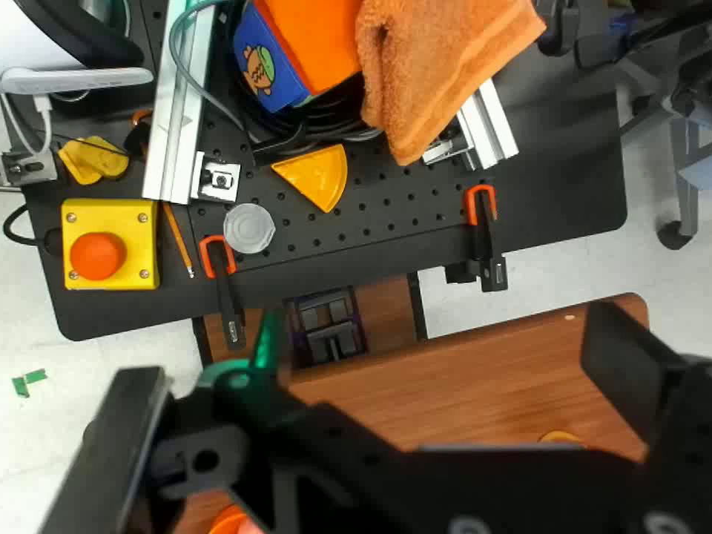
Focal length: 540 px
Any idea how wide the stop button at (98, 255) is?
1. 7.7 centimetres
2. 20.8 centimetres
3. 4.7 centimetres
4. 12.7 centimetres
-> 1
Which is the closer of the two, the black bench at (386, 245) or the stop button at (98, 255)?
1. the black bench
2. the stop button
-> 2
